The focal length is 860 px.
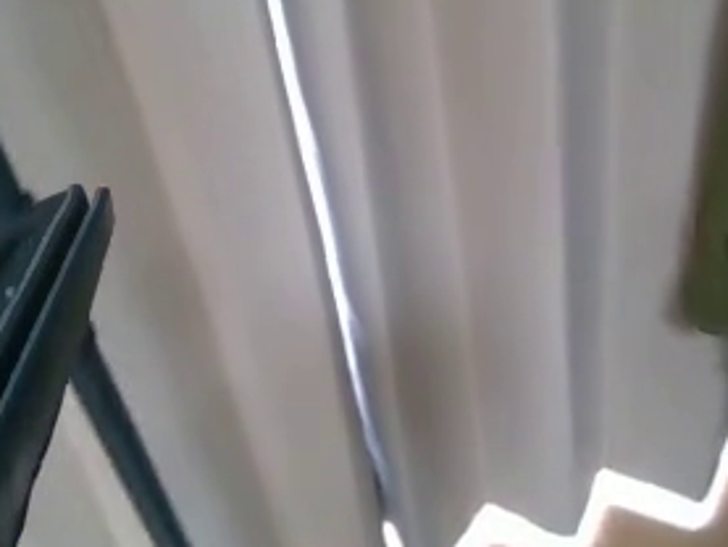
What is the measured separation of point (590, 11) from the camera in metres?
0.653

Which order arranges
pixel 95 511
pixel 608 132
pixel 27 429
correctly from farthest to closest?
pixel 95 511 > pixel 608 132 > pixel 27 429

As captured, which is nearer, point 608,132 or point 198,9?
point 198,9

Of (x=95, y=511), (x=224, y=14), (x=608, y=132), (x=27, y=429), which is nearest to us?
(x=27, y=429)

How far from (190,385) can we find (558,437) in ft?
1.363

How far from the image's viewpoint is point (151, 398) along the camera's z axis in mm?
835

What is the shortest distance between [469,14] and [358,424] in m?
0.441

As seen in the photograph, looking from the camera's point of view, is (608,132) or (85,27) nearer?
(85,27)

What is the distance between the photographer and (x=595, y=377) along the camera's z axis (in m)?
0.949

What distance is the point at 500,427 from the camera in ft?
3.270

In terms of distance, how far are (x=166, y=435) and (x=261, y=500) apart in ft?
0.678

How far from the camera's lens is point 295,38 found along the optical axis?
1.939 ft

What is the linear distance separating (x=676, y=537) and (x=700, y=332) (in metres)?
0.373

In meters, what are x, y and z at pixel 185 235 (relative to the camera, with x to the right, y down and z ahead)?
(-0.158, -0.034, 0.753)

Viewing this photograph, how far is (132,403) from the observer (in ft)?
2.684

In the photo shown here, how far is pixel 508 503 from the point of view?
1113 millimetres

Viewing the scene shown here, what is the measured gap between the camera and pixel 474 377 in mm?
938

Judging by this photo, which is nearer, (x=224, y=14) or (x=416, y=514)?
(x=224, y=14)

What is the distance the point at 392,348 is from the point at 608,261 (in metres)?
0.227

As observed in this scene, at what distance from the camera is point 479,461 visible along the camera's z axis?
41.46 inches

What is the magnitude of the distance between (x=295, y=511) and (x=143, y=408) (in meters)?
0.292

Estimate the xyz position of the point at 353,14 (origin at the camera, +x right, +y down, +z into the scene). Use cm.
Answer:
(-0.9, -17.7, 58.3)

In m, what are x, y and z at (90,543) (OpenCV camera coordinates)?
(-0.317, 0.310, 0.997)
